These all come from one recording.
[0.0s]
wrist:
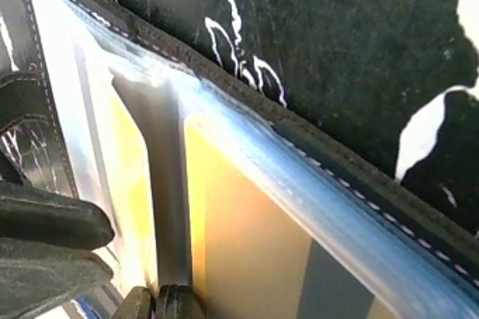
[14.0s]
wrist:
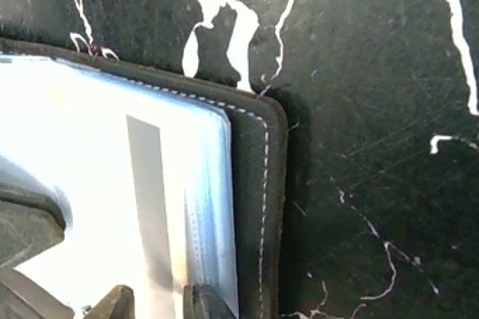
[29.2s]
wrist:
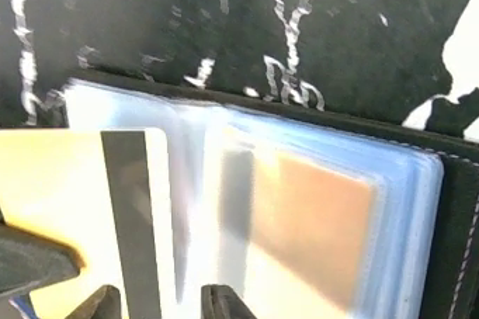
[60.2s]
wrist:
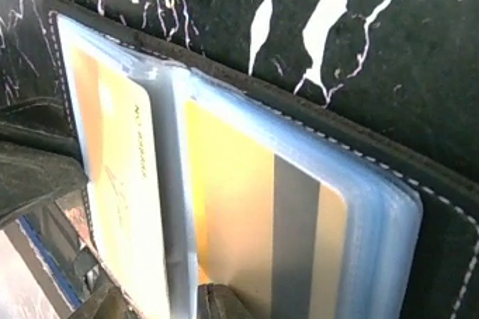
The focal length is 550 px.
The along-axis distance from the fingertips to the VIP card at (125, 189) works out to 3.4 cm.
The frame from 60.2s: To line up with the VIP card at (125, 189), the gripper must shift left.
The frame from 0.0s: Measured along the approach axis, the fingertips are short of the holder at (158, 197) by 0.7 cm.
